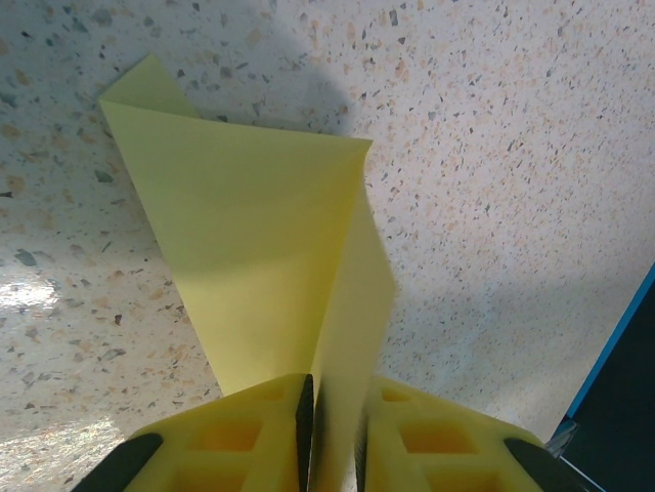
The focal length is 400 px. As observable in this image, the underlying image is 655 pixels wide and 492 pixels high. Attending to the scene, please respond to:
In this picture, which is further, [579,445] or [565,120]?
[579,445]

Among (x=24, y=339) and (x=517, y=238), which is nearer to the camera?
(x=24, y=339)

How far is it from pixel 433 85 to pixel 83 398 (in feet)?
0.516

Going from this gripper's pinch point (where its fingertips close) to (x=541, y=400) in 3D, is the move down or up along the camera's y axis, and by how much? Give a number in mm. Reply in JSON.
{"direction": "down", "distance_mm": 133}

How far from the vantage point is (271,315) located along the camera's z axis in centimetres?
14.5

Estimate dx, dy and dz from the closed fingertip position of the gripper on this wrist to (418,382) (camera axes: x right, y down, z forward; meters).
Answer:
(0.053, 0.049, 0.147)

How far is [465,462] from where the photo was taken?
56 mm

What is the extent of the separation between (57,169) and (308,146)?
0.221 feet

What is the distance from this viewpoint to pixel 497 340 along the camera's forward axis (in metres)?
0.285

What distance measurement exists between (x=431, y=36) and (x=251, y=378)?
142 millimetres

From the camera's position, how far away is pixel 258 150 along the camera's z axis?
11.6cm

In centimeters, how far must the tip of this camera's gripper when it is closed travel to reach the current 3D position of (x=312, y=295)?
6.1

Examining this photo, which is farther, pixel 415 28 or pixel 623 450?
pixel 623 450

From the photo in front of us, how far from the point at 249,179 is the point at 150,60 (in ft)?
0.128

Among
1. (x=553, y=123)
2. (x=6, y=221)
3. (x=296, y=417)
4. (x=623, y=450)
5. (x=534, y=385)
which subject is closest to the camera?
(x=296, y=417)

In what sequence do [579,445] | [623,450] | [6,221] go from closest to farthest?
[6,221], [623,450], [579,445]

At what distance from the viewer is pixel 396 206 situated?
164 millimetres

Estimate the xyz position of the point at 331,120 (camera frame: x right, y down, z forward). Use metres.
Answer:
(0.001, -0.040, 0.129)

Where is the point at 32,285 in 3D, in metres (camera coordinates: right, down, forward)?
(-0.074, 0.010, 0.098)

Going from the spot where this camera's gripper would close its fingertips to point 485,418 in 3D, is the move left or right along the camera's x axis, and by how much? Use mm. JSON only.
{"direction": "right", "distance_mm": 26}

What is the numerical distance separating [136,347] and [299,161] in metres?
0.077

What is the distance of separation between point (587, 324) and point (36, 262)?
1.526 ft

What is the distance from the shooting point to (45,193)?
0.092 metres

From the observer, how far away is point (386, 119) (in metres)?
0.141

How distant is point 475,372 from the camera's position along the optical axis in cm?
28.5

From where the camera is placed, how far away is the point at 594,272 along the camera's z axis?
1.137 ft

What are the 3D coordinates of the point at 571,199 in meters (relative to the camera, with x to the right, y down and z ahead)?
(0.160, -0.030, 0.258)
